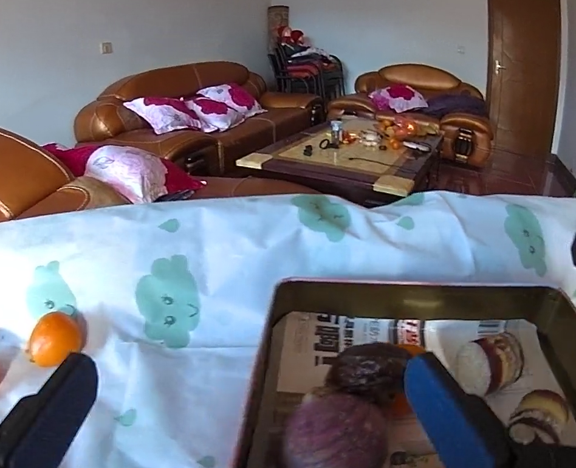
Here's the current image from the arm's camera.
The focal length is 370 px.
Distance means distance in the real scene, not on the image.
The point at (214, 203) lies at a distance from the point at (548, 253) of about 0.28 meters.
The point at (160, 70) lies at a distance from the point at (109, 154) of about 1.75 meters.
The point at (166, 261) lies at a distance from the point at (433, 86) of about 3.84 meters.
